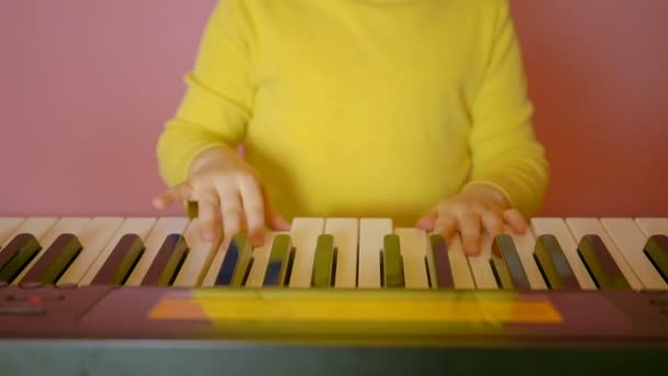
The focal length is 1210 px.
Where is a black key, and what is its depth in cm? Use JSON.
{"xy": [54, 261], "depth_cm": 73.8}
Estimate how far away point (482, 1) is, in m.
1.033
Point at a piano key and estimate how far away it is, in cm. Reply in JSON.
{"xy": [609, 244], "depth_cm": 77.7}
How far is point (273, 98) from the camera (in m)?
1.001
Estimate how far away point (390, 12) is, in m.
1.018
